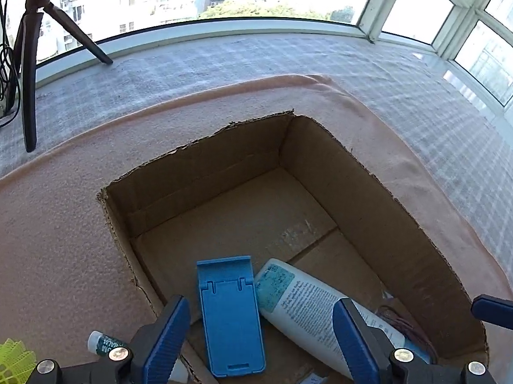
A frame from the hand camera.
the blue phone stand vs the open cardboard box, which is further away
open cardboard box
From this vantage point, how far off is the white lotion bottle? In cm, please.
16.3
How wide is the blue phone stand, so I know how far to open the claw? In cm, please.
3.6
